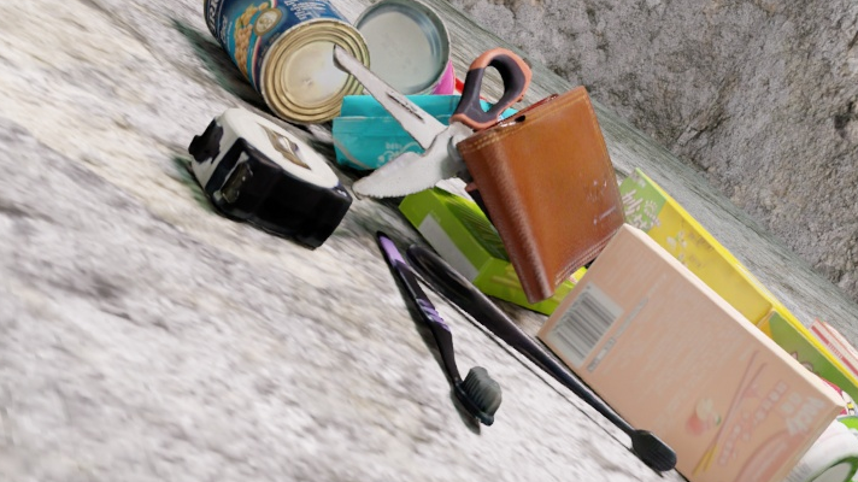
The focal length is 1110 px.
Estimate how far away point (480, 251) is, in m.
0.701
